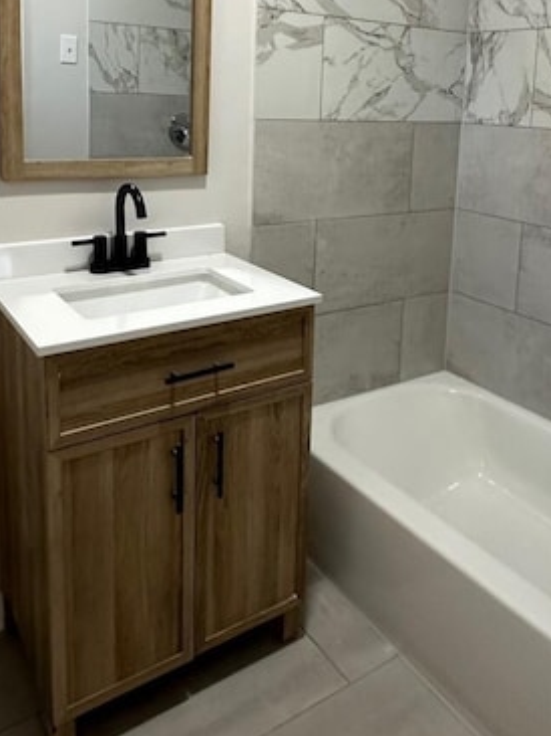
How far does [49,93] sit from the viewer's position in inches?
61.8

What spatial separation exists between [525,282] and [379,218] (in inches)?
20.6

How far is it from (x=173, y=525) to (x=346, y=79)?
1.32 m

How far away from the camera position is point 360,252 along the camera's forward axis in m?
2.22

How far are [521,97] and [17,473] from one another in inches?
70.0

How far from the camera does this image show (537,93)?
197 centimetres

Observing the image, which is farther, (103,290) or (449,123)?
(449,123)

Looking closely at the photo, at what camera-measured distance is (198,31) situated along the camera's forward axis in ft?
5.43

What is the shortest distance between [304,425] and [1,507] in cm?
80

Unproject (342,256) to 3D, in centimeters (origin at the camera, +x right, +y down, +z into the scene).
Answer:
(22, -38, 219)

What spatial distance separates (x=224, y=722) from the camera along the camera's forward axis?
178cm

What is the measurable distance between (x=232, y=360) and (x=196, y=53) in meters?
0.82

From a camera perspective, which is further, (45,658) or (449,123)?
(449,123)

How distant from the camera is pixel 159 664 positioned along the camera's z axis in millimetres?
1739

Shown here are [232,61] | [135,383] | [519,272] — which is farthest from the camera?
[519,272]

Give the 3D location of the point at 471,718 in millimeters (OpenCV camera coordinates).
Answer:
(455, 751, 1780)

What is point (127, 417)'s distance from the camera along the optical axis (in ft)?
4.85

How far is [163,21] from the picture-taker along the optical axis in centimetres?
163

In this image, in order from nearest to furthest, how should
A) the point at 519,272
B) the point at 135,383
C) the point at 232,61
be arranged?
the point at 135,383
the point at 232,61
the point at 519,272

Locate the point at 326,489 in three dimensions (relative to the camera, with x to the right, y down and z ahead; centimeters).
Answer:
(15, 31, 209)

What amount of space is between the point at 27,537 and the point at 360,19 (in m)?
1.64

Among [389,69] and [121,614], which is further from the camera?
[389,69]

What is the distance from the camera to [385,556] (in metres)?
1.92
